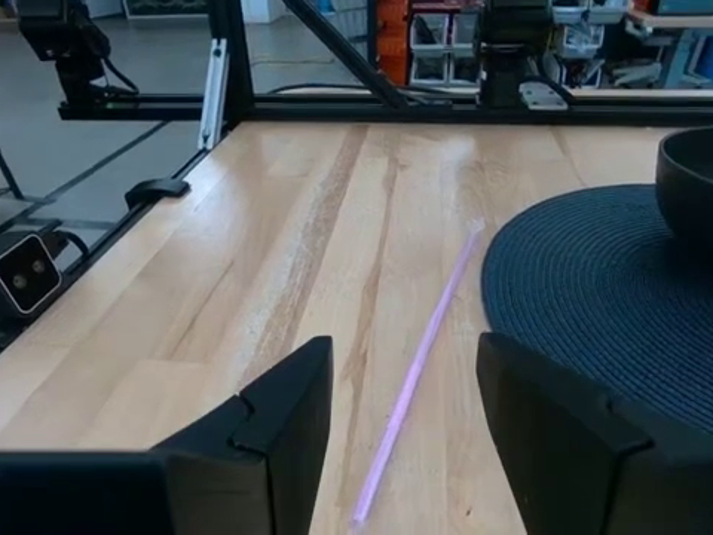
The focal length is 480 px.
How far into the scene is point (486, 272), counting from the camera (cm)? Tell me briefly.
Roughly 35.6 centimetres.
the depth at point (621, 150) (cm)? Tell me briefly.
54.5 centimetres or so.
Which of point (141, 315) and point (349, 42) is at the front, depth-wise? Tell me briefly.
Point (141, 315).
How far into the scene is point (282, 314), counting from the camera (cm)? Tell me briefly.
The depth is 32.9 centimetres.
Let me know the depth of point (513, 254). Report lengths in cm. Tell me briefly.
The camera is 37.5 centimetres from point (513, 254).
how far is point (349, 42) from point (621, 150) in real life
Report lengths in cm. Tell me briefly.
It's about 35.3 centimetres.
